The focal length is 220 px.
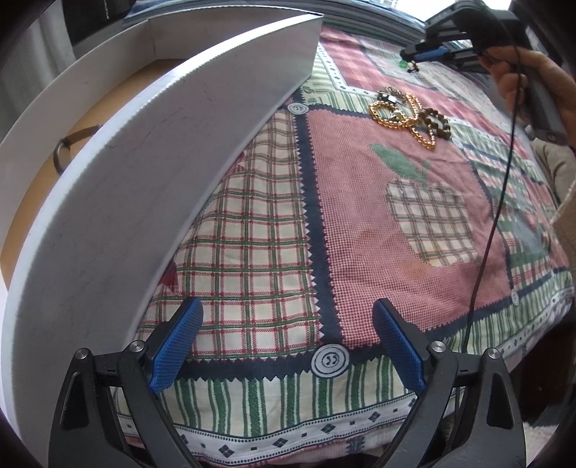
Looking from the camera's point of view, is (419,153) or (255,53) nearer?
(255,53)

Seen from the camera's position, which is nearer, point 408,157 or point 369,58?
point 408,157

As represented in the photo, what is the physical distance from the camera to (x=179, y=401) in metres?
0.099

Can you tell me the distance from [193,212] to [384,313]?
136 millimetres

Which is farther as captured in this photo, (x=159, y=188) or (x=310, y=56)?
(x=310, y=56)

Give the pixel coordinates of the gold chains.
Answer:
(403, 115)

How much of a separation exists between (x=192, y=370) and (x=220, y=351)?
2.3 centimetres

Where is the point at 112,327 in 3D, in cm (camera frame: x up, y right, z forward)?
(-5.1, -10.0, 9.1)

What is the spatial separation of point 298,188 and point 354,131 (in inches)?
4.08

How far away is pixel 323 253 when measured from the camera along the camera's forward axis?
152mm

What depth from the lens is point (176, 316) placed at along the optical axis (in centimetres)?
8.9

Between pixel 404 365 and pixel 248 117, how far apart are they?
19.2 centimetres

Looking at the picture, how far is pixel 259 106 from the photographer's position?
16.6 centimetres

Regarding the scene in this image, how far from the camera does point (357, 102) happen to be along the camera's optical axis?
235 millimetres

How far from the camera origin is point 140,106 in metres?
0.062

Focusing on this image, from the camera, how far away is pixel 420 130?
0.231 metres

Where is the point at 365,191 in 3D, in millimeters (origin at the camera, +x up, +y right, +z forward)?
(40, 67, 177)

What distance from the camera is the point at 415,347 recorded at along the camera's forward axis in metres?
0.068
